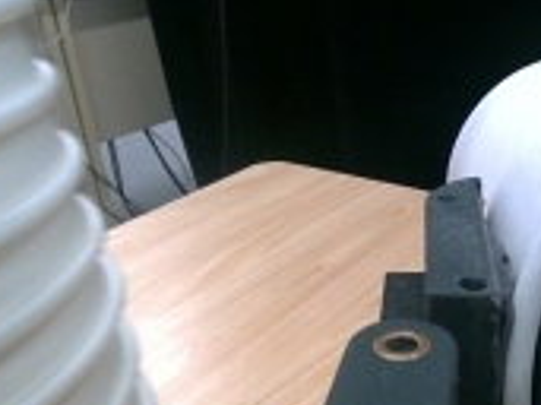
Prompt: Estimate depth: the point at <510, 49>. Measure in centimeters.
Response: about 114.7 cm

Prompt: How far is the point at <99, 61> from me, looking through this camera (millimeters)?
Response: about 1661 mm

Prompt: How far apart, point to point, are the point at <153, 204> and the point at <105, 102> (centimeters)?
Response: about 35.4 cm

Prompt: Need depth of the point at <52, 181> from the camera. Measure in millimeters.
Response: about 115 mm

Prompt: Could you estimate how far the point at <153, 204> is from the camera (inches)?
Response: about 77.0 in

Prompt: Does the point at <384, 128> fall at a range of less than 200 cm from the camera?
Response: yes

